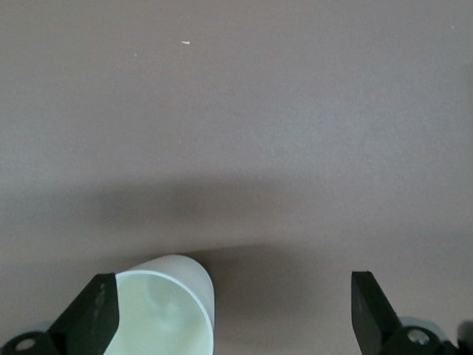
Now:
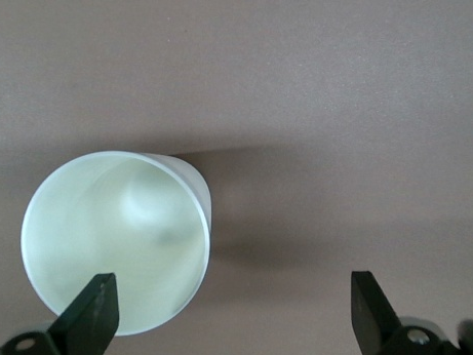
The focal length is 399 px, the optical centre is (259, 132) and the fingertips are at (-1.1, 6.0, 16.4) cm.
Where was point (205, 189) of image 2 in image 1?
[208, 283]
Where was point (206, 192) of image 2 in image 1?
[209, 286]
